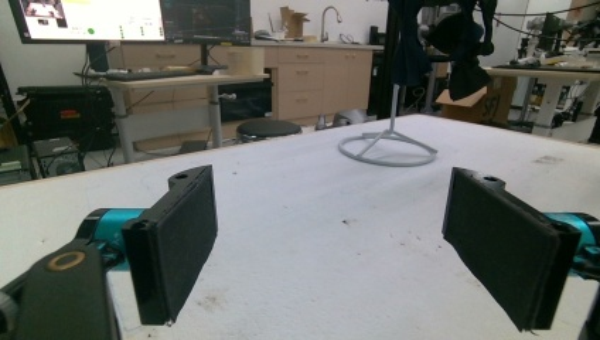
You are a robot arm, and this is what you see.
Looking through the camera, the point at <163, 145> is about 250.1 centimeters away.
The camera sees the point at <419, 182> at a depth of 34.2 centimeters.
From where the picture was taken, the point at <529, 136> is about 54.4 centimeters away.
